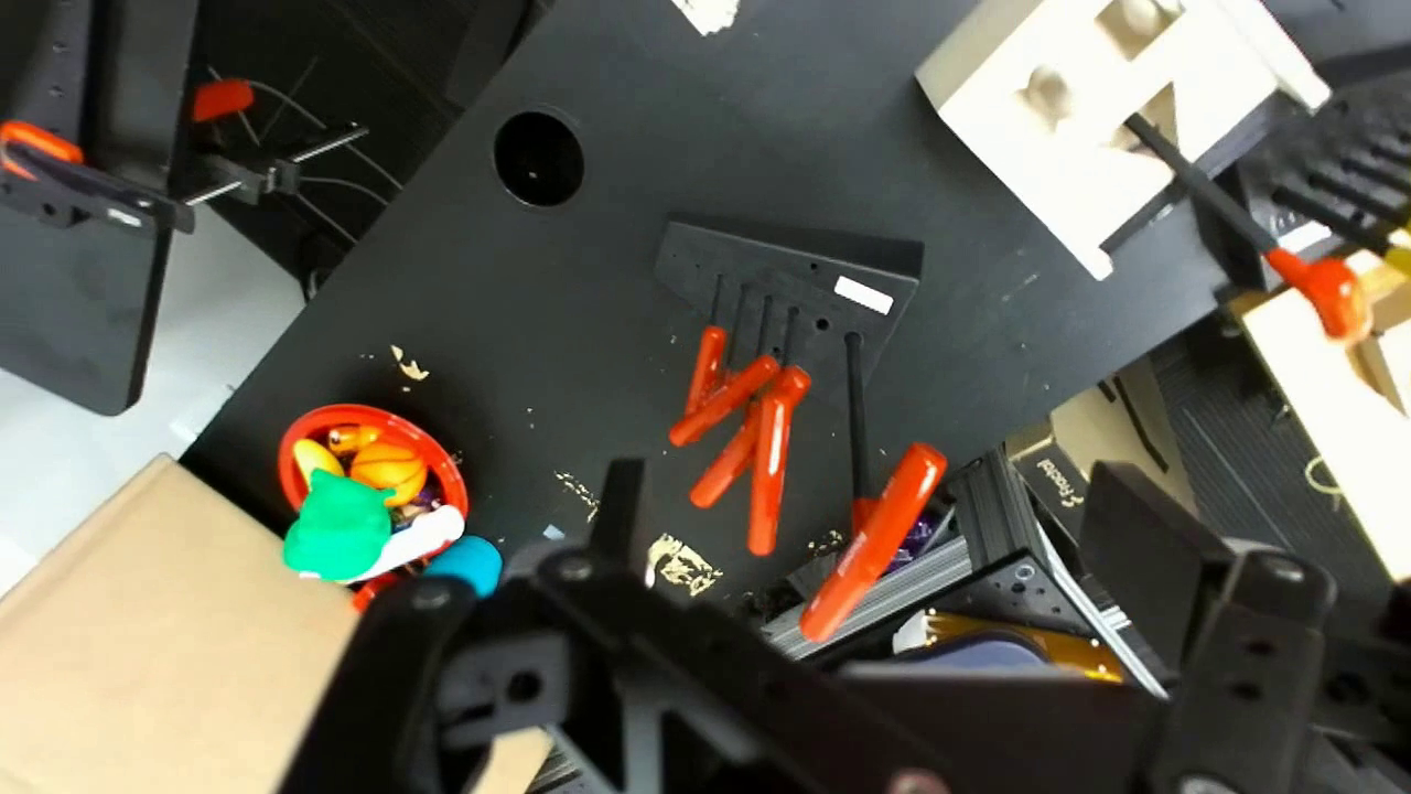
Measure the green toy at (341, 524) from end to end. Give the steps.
True size ≈ 8.9 cm
Edge pixels: (325, 579), (355, 481)
Size in the image = √((355 - 325)² + (579 - 481)²) = 102 px
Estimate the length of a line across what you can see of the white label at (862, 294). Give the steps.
True size ≈ 4.5 cm
Edge pixels: (837, 283), (891, 307)
Size in the image = √((891 - 837)² + (307 - 283)²) = 59 px
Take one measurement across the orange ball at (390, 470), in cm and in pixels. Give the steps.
True size ≈ 6.1 cm
Edge pixels: (362, 448), (417, 492)
Size in the image = √((417 - 362)² + (492 - 448)²) = 70 px
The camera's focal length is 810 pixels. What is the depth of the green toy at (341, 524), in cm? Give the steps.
Depth = focal length × true size / size in the image = 810 × 8.9 / 102 = 70.7 cm
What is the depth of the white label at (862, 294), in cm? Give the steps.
Depth = focal length × true size / size in the image = 810 × 4.5 / 59 = 61.8 cm
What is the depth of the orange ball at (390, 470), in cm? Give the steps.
Depth = focal length × true size / size in the image = 810 × 6.1 / 70 = 70.6 cm
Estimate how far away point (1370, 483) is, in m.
0.658
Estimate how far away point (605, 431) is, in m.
0.745
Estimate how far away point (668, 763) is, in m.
0.101
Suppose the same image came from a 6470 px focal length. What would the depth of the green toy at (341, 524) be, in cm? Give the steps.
Depth = focal length × true size / size in the image = 6470 × 8.9 / 102 = 564.5 cm
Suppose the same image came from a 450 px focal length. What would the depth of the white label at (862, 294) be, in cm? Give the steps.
Depth = focal length × true size / size in the image = 450 × 4.5 / 59 = 34.3 cm
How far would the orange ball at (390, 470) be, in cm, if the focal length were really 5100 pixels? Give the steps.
Depth = focal length × true size / size in the image = 5100 × 6.1 / 70 = 444.4 cm
